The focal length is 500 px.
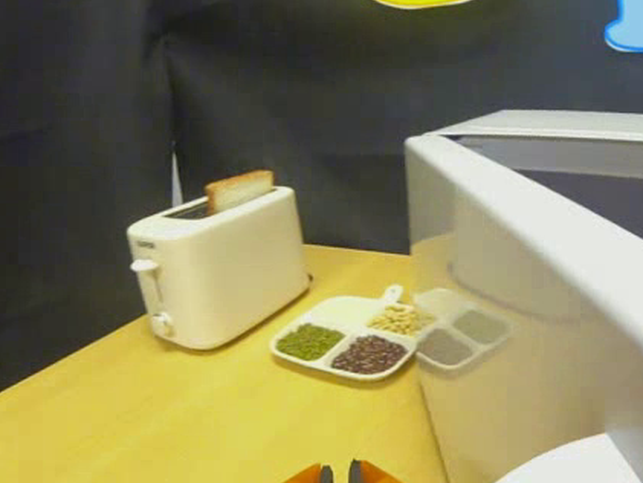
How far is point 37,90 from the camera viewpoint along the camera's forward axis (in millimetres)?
747

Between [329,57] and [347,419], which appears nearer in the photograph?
[347,419]

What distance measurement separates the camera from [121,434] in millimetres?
415

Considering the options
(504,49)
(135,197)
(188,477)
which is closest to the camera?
(188,477)

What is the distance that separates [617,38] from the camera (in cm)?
55.2

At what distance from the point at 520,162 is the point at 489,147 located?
2.4 centimetres

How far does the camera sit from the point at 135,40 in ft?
2.88

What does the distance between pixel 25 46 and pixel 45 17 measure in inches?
2.91

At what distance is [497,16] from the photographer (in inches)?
24.90

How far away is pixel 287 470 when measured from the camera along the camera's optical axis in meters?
0.35

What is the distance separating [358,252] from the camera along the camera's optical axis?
832 mm

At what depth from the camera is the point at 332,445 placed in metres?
0.37

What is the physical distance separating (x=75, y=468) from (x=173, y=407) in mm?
124

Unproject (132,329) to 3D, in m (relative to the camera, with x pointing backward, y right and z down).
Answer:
(-0.646, -0.262, 0.135)

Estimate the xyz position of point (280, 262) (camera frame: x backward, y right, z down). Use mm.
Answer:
(-634, -53, 30)

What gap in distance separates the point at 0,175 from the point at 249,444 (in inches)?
26.75

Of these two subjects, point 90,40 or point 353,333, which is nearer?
point 353,333
